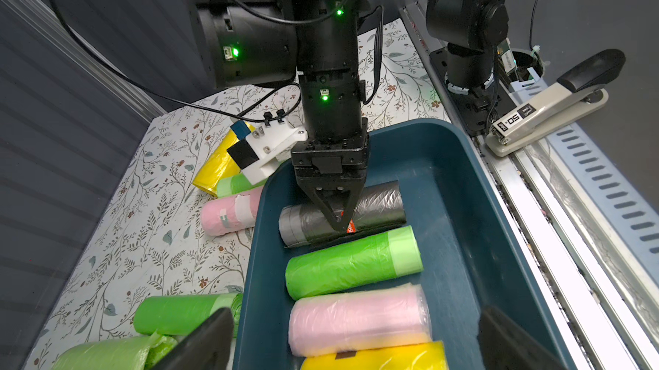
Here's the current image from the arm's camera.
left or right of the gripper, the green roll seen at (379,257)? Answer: That's right.
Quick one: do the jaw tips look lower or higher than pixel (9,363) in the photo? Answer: In the photo, the jaw tips appear higher than pixel (9,363).
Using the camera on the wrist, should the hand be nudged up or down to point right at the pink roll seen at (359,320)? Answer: The answer is down.
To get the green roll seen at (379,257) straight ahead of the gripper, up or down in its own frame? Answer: Shift down.
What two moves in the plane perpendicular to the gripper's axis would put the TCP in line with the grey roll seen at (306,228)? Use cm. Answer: You'd move 5.4cm left and 8.9cm down.
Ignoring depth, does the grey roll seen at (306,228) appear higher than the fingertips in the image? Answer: Yes.
